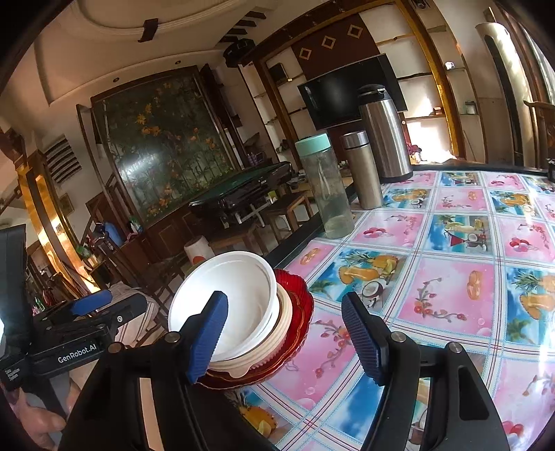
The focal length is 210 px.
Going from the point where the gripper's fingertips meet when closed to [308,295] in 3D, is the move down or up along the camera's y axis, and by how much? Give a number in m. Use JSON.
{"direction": "down", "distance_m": 0.032}

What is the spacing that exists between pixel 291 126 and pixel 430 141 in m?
1.933

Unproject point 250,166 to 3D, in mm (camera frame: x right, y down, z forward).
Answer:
(-559, -1220, 3448)

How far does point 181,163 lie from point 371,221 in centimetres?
303.5

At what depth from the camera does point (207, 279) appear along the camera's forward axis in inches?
10.98

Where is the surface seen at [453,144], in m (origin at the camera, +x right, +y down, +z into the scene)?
(1.786, -0.988, 1.535)

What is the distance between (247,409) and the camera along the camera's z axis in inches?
7.04

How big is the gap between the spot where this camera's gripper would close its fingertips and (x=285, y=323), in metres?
0.100

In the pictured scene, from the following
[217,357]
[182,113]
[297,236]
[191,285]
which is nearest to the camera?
[217,357]

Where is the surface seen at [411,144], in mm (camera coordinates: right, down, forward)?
(1465, -1073, 1948)

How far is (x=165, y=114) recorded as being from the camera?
2.419 metres

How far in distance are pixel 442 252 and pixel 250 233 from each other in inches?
54.41

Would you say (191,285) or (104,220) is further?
(104,220)

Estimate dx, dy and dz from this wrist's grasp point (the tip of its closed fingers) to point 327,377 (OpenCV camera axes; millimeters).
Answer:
(46, 111, 60)

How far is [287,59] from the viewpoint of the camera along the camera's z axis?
2169 mm

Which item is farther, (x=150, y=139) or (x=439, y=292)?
(x=150, y=139)

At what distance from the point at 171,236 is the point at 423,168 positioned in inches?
111.80

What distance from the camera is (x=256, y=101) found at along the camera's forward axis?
107.98 inches

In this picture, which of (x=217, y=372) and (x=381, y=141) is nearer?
(x=217, y=372)

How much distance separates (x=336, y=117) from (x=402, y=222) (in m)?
2.404

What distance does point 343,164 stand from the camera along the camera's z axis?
8.591 feet

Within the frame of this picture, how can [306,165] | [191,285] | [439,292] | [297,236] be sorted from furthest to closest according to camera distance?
[297,236] > [306,165] > [191,285] > [439,292]

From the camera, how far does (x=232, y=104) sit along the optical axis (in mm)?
3239

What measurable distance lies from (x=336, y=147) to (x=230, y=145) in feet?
5.774

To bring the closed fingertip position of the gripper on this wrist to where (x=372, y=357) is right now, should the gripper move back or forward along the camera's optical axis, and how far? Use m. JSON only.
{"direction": "back", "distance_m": 0.060}

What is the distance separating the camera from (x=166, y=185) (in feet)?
8.564

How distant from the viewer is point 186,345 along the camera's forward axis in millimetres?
71
